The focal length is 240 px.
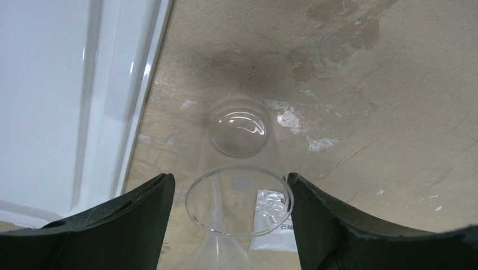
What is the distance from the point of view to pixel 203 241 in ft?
0.87

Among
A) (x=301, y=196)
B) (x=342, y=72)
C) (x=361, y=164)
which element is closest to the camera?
(x=301, y=196)

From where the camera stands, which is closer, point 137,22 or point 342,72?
point 137,22

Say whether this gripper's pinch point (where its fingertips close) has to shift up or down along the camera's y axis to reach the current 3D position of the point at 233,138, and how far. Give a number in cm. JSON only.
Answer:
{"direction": "up", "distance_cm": 2.4}

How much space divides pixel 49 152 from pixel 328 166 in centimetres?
21.8

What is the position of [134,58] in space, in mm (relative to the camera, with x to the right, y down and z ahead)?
(-63, -46, 140)

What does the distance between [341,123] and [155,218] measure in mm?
143

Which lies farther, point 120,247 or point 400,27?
point 400,27

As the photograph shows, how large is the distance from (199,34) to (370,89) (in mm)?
120

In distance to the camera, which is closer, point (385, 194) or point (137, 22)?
point (137, 22)

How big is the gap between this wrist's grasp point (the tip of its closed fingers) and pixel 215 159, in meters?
0.05

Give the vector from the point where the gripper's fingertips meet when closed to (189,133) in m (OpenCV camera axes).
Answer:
(-0.033, -0.028, 0.037)

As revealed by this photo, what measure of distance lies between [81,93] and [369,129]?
20.4 centimetres

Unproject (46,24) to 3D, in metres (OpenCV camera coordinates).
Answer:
(-0.105, -0.061, 0.129)

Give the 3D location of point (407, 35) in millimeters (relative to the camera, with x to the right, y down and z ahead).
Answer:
(101, -63, 147)

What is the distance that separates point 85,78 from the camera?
0.15 m

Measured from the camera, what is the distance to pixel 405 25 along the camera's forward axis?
14.4 centimetres

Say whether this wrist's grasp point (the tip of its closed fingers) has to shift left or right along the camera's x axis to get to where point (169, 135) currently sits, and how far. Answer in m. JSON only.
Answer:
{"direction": "left", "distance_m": 0.049}

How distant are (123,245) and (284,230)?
0.19m

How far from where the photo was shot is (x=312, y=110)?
0.18 meters

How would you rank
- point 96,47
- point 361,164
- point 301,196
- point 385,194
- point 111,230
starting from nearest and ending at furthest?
1. point 111,230
2. point 301,196
3. point 96,47
4. point 361,164
5. point 385,194

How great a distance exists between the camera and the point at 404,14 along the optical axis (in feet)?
0.46

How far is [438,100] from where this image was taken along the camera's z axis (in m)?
0.17

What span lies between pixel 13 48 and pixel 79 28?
4.1cm

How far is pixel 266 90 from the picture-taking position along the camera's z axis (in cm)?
16.7

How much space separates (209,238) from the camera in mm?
257

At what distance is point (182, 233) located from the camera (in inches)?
10.05
